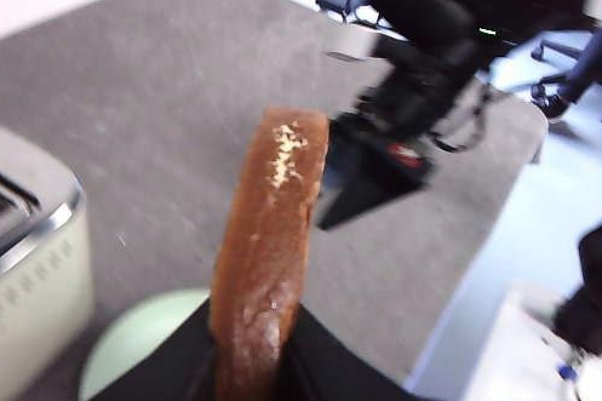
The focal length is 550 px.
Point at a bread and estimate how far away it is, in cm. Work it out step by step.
Pixel: (261, 259)
Edge pixels: (214, 270), (302, 287)
Span in the image = √((302 - 214)² + (287 - 270)²) = 90 px
Actual span ≈ 1.6 cm
Depth = focal length × actual span / span in the image = 550 × 1.6 / 90 = 9.8 cm
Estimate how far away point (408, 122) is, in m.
0.400
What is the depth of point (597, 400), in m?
0.548
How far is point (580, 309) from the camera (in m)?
0.569
